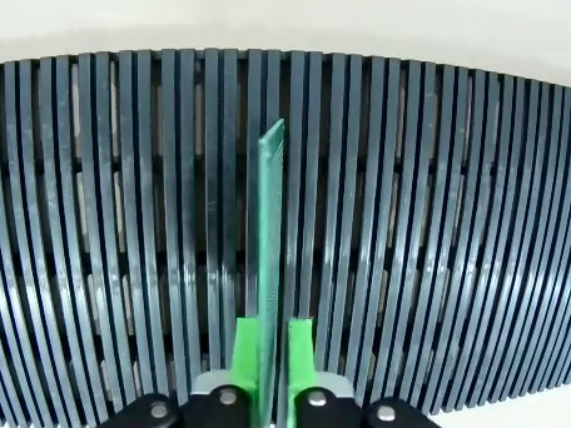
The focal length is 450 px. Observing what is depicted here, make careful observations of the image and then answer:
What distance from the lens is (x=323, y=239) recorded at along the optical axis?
0.184 metres

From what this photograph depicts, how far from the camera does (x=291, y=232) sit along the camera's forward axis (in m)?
0.179

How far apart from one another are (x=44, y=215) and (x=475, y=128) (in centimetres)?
18.3

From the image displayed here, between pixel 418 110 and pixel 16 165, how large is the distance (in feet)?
0.533

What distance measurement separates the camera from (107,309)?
17.7 cm

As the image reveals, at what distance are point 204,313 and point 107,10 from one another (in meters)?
0.135

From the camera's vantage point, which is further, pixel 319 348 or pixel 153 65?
pixel 319 348

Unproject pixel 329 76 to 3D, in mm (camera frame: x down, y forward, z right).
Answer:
(-53, 168, 17)

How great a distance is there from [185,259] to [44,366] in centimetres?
8.9

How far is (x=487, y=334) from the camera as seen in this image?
0.218 meters

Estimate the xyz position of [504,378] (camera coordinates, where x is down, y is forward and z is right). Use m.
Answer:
(0.094, 0.227, 0.126)

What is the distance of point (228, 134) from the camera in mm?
166

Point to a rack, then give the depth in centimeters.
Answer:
[54, 225], 16.3 centimeters

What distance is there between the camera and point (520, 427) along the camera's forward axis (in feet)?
0.881

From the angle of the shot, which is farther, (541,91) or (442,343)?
(442,343)

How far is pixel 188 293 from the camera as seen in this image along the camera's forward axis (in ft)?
0.598

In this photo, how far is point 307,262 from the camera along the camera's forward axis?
18.5cm

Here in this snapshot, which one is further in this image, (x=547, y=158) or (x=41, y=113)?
(x=547, y=158)
